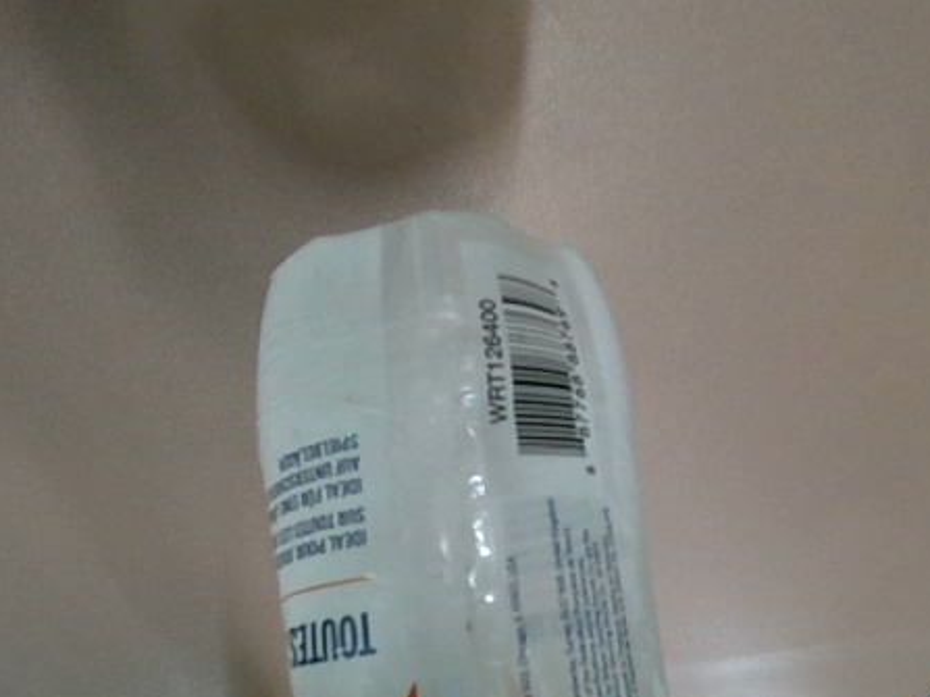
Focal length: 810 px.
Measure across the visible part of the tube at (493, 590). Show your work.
Actual size: about 6.1 cm
Endpoints: (282, 612), (646, 575)
Size in the image = sqrt((646 - 282)^2 + (612 - 575)^2) = 366 px
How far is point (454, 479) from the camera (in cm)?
12.3
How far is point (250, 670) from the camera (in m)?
0.397
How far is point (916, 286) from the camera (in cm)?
27.2
